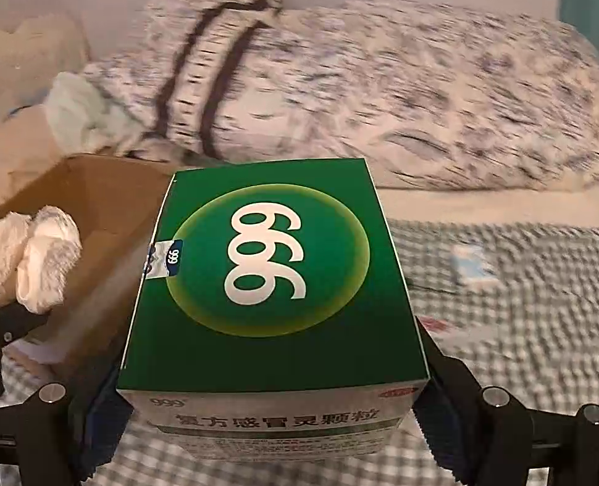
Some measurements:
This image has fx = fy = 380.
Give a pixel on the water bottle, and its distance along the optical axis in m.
Not in the image
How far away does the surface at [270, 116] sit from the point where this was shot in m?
0.604
